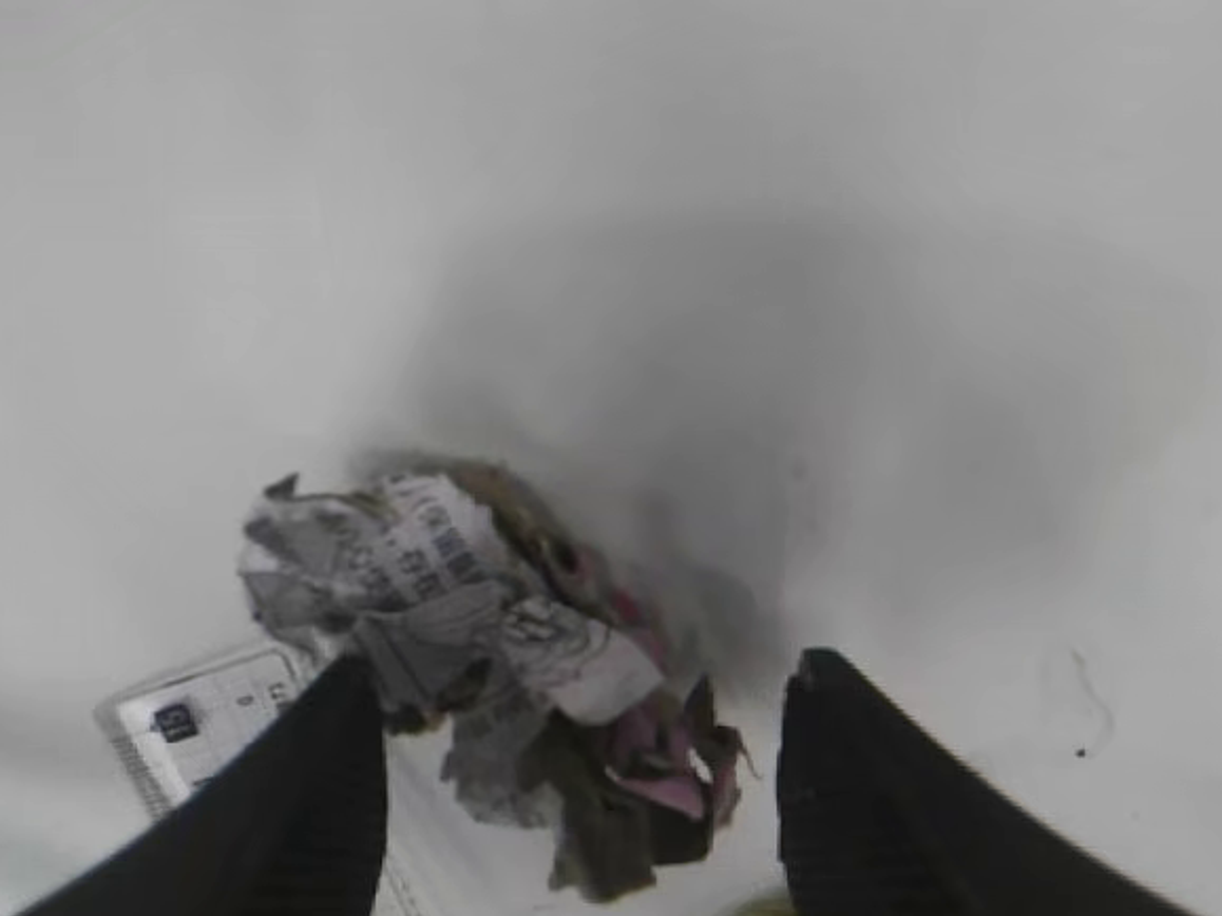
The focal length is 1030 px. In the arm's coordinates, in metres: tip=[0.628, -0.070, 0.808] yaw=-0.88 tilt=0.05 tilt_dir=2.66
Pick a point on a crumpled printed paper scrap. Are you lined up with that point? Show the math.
Crumpled printed paper scrap: pixel (488, 657)
Going straight down, the gripper lands at: (576, 683)
Gap right in the picture ≈ -0.010 m
Gap up in the picture ≈ 0.002 m
Picture right, in the arm's axes = (cos(yaw), sin(yaw)) = (cos(-0.88), sin(-0.88)) = (0.637, -0.771)
Picture up, in the arm's axes = (-sin(yaw), cos(yaw)) = (0.771, 0.637)
Move = gap right × picture right + gap up × picture up = -0.010 × (0.637, -0.771) + 0.002 × (0.771, 0.637) = (-0.005, 0.009) m
New position = tip + move = (0.628, -0.070) + (-0.005, 0.009) = (0.623, -0.061) m
Length of the move = √((-0.005)² + 0.009²) = 0.010 m
Lined up (within 0.02 m)? 0.010 < 0.02, so yes
